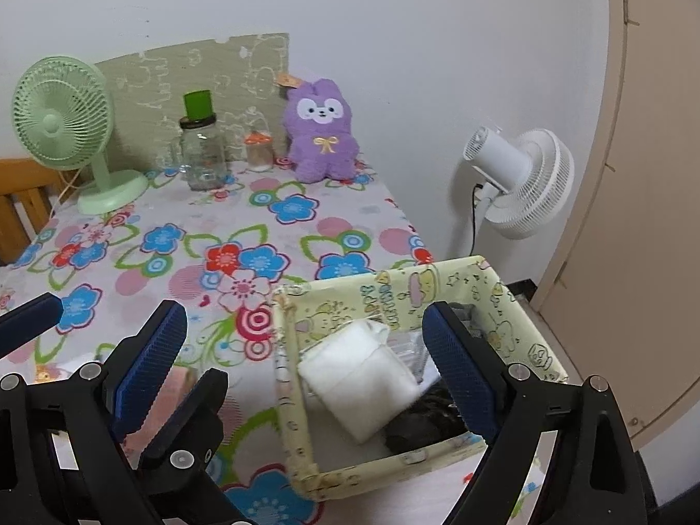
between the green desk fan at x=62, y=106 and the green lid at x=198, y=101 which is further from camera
the green lid
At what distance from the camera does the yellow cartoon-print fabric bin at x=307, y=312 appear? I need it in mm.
roughly 260 mm
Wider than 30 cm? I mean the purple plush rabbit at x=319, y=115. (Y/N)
N
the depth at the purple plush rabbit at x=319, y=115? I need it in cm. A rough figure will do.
roughly 60 cm
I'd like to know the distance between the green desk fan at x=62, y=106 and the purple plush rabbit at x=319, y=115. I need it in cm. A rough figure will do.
roughly 48 cm
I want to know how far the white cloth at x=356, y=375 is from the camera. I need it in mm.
roughly 223 mm
